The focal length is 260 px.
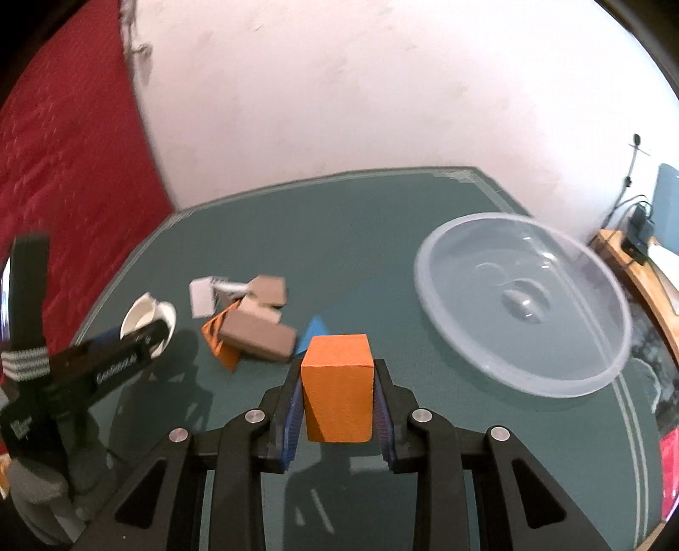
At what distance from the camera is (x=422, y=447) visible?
6.5 centimetres

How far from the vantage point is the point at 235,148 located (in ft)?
1.676

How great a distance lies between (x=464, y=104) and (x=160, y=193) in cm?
76.4

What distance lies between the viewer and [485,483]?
53 mm

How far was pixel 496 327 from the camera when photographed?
193 millimetres

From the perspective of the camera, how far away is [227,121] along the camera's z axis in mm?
463

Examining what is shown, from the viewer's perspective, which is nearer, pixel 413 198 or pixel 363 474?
pixel 363 474

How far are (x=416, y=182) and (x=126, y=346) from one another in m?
0.478

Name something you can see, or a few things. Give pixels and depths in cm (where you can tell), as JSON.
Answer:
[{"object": "orange block", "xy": [338, 394], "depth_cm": 9.9}, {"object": "blue wedge", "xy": [312, 331]}]

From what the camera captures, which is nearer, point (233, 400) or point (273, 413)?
point (273, 413)

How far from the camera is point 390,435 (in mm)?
71

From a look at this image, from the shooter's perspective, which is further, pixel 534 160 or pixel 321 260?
pixel 534 160

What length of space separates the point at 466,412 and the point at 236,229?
0.413 metres

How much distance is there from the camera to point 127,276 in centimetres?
38.4

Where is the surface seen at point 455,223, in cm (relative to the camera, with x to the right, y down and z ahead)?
(12.1, -7.9, 25.1)

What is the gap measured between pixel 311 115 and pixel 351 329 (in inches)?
18.79

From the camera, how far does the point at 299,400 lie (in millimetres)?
96

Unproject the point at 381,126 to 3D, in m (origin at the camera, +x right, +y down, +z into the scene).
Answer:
(0.084, -0.356, 0.455)
